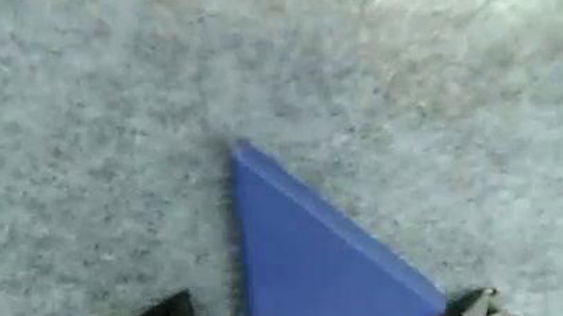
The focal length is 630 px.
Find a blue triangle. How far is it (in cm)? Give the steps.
Location: (335, 304)
Opposite edges: (247, 297), (425, 279)
Size in the image = sqrt((425 - 247)**2 + (297 - 279)**2) = 179 px
Actual size ~ 3.1 cm
Distance from the camera = focal length * actual size / size in the image = 630 * 3.1 / 179 = 10.9 cm
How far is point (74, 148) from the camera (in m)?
0.106
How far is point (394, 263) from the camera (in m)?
0.108
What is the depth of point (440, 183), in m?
0.107
